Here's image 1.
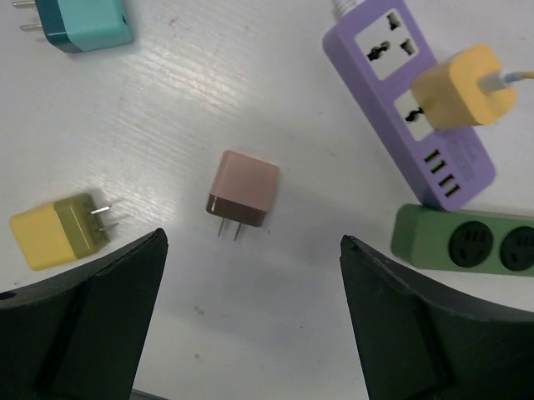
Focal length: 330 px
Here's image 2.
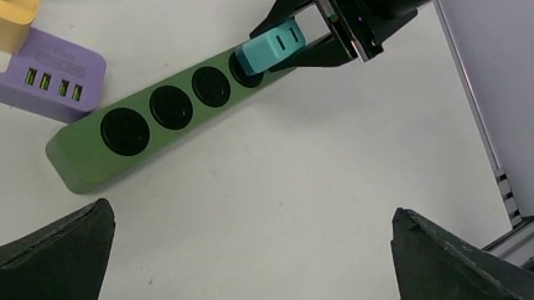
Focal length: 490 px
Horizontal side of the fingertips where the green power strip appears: left
